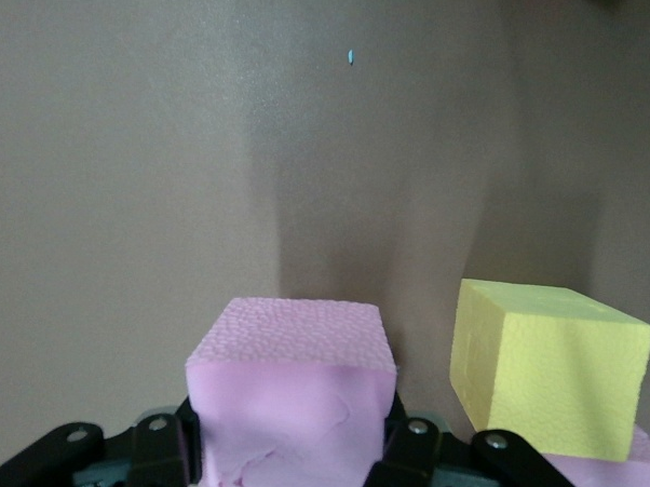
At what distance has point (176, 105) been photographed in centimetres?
21.9

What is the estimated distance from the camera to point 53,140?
225 mm

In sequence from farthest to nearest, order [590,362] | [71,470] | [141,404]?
1. [141,404]
2. [590,362]
3. [71,470]

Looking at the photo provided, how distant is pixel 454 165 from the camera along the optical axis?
0.711 feet

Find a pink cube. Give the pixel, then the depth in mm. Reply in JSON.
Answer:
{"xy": [293, 393], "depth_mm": 115}

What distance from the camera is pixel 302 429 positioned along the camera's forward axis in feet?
0.386

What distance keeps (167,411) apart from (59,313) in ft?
0.524

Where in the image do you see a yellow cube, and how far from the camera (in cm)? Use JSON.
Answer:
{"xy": [550, 366], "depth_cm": 16.8}

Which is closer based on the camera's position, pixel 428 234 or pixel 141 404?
pixel 428 234

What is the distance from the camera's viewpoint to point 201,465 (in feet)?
0.418

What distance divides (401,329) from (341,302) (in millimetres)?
79

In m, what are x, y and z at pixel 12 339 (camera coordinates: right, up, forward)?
(-0.184, -0.056, 0.244)

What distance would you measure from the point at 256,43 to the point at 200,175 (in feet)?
0.242

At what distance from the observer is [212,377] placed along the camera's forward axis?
0.379ft

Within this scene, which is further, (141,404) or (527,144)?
(141,404)

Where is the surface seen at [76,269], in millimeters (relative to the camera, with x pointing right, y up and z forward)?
(-141, -15, 236)

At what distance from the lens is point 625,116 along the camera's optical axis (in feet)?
0.684

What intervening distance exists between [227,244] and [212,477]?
12.8 cm

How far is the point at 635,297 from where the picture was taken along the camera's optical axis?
0.222 m
